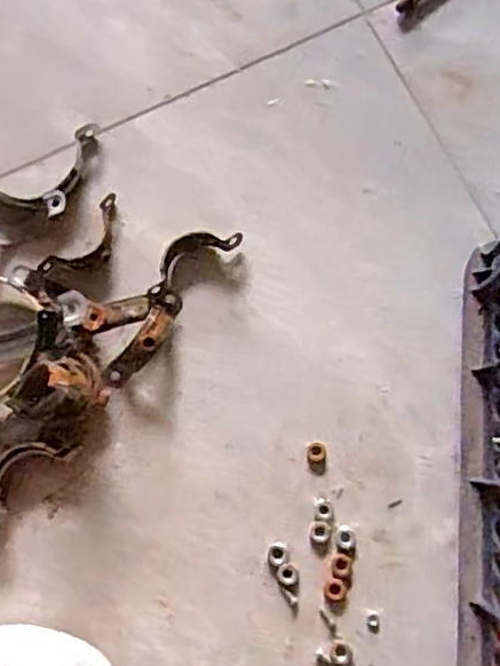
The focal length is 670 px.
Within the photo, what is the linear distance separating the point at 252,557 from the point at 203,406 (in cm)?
10.9

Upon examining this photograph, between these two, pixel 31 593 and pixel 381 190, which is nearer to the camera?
pixel 31 593

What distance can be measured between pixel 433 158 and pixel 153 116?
229 millimetres

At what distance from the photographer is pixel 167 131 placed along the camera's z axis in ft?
1.731

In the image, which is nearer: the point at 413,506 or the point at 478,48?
the point at 413,506

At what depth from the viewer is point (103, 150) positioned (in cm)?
52.1

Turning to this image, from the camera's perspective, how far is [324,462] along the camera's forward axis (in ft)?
1.584

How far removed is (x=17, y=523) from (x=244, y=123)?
1.144 feet

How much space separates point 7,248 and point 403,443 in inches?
12.96

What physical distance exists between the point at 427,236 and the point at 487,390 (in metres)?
0.131

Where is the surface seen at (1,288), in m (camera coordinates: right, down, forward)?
(-0.188, -0.034, 0.497)

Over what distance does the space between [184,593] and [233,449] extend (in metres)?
0.102

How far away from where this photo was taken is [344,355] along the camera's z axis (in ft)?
1.659

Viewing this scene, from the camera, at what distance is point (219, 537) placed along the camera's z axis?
0.476 metres

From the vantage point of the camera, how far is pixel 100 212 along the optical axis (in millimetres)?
505

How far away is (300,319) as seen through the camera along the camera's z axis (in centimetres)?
51.0

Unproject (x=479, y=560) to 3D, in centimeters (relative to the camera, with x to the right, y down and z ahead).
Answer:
(15.4, 15.1, 46.4)

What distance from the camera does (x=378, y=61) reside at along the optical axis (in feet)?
1.790

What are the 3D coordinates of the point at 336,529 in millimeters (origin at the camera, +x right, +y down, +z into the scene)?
(60, 135, 474)

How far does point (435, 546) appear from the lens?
476 millimetres
